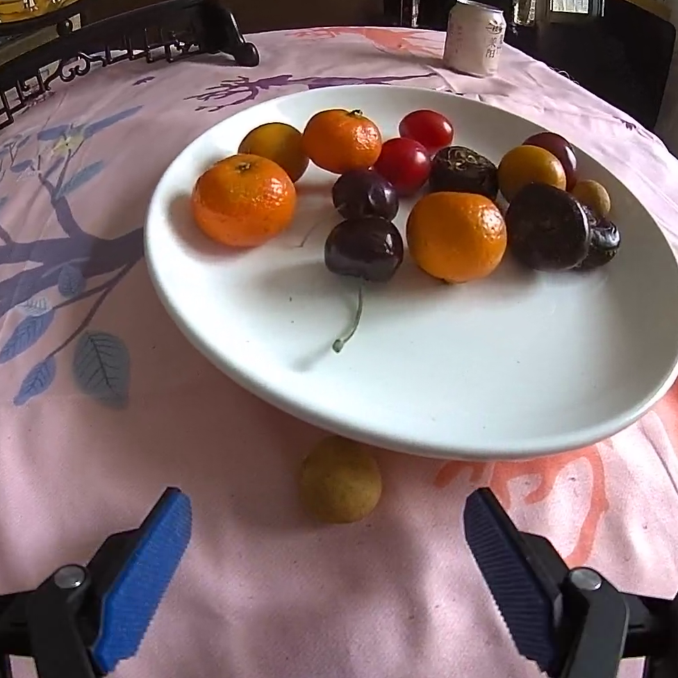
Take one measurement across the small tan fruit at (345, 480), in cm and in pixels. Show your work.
Actual size ~ 2.4 cm
Endpoints: (298, 480), (382, 480)
Size in pixels = 382 - 298 = 84 px
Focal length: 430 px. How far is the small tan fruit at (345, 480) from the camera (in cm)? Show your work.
Distance from the camera = focal length * actual size / size in pixels = 430 * 2.4 / 84 = 12.3 cm
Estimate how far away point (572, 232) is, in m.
0.155
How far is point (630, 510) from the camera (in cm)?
12.3
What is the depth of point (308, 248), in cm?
18.3
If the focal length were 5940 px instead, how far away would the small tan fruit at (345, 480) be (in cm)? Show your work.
Distance from the camera = focal length * actual size / size in pixels = 5940 * 2.4 / 84 = 169.7 cm
